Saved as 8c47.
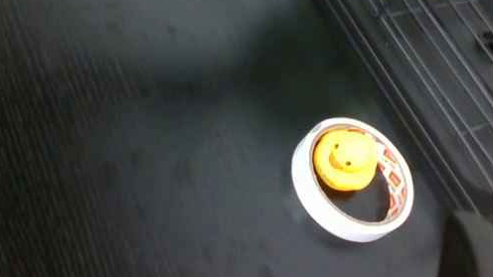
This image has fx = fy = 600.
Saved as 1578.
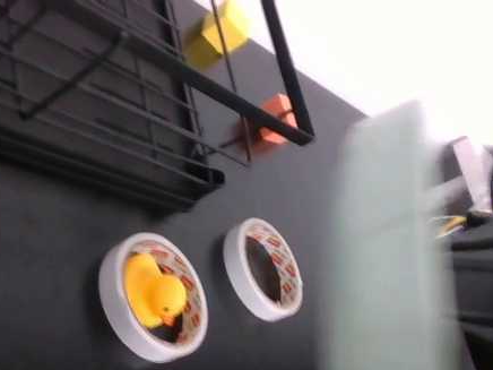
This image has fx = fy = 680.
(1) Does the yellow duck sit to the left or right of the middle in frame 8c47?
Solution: right
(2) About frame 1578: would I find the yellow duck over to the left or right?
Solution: left
